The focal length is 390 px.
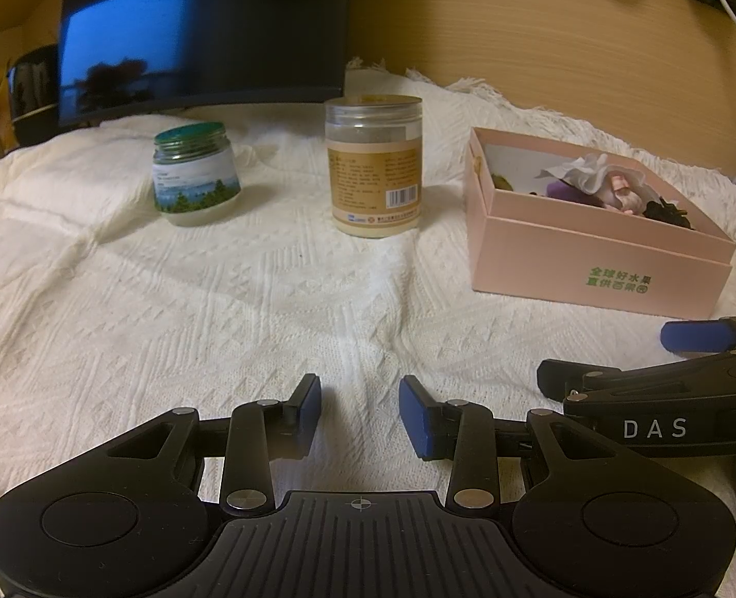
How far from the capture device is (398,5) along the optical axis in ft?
1.295

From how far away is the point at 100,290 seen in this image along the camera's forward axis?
231mm

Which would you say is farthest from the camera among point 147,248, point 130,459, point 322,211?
point 322,211

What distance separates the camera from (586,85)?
1.159ft

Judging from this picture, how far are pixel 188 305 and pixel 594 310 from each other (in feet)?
0.851

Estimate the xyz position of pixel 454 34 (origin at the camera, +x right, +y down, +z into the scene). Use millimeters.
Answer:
(110, -330, 389)

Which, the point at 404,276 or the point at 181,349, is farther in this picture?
the point at 404,276

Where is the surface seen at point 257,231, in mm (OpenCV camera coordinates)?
(-90, -55, 303)

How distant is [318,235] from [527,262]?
0.519ft

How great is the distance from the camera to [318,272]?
0.252m

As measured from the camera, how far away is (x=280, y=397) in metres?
0.167

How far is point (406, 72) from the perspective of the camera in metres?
0.420

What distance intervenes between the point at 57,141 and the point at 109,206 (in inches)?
15.02

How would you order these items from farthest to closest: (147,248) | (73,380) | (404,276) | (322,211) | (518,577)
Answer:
(322,211) > (147,248) > (404,276) > (73,380) > (518,577)

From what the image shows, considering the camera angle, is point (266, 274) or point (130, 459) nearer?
point (130, 459)

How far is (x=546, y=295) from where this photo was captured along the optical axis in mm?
229

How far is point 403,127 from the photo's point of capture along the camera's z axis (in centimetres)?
25.1

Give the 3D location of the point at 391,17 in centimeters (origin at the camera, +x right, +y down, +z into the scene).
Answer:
(3.3, -36.9, 40.7)

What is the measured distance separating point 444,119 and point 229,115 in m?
0.299

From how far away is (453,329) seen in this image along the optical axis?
0.209 m

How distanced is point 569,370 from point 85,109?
84.7 cm

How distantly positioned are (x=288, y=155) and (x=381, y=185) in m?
0.210

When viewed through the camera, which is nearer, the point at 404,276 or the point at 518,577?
the point at 518,577
